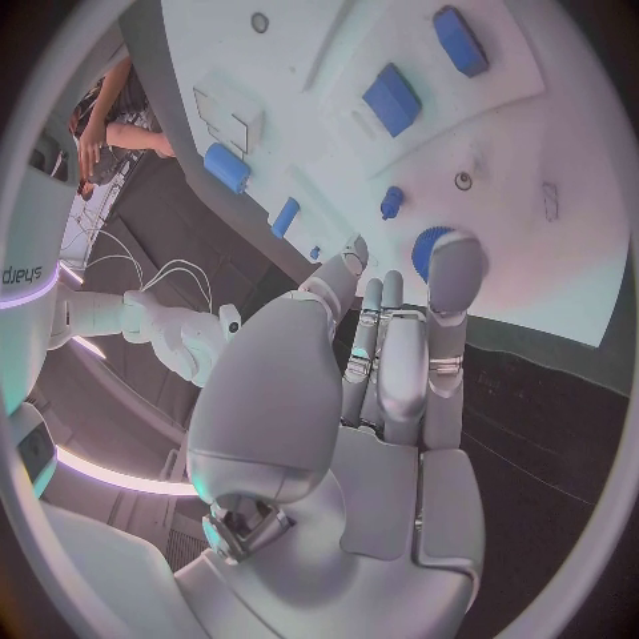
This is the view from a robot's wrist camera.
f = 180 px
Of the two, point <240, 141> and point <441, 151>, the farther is point <240, 141>.
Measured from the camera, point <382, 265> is 21.9 cm away.
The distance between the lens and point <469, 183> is 6.2 cm.
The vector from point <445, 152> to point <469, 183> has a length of 2.1 cm.
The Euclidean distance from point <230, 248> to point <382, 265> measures 107.4 cm.
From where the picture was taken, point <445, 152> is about 6.8 cm away.
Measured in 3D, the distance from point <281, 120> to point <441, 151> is 12.0 cm.
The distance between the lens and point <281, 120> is 11.0 cm.
